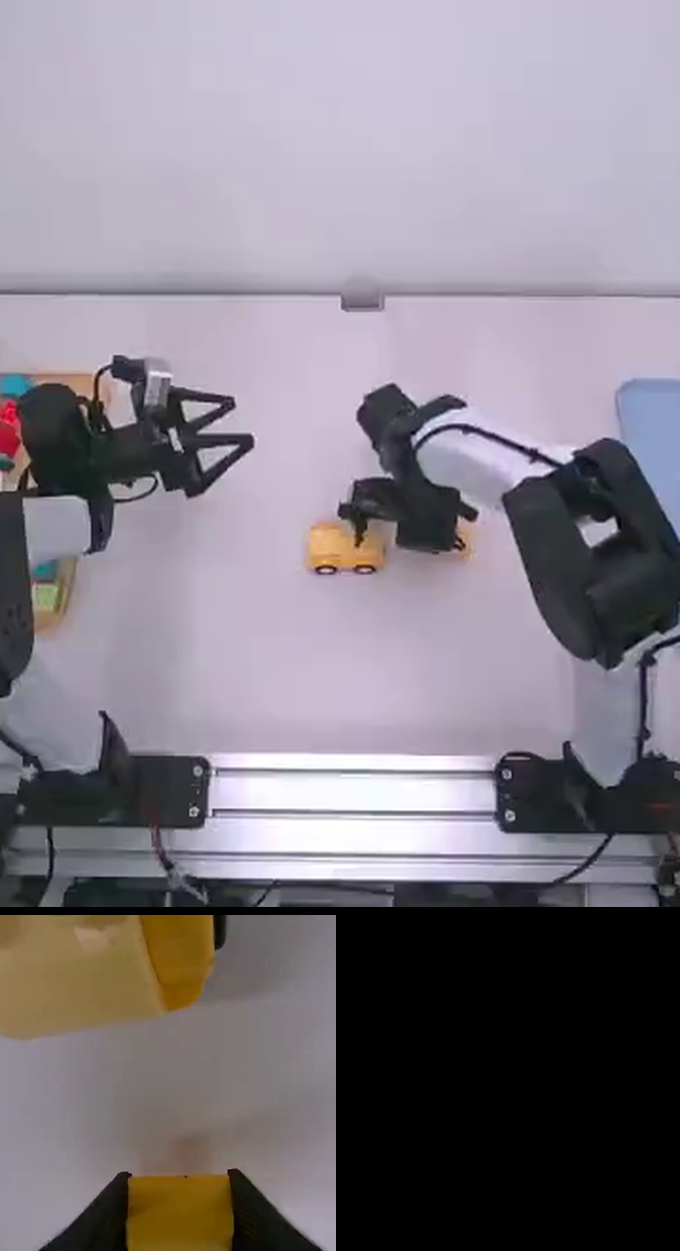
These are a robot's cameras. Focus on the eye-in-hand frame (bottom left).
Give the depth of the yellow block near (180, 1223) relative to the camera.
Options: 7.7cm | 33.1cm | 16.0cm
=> 7.7cm
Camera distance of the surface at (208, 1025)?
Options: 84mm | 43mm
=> 84mm
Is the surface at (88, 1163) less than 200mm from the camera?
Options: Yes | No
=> Yes
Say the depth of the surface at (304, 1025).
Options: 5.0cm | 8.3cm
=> 8.3cm
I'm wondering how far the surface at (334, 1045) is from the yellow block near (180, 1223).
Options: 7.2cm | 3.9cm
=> 7.2cm
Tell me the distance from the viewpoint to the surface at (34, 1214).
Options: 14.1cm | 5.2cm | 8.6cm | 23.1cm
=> 14.1cm
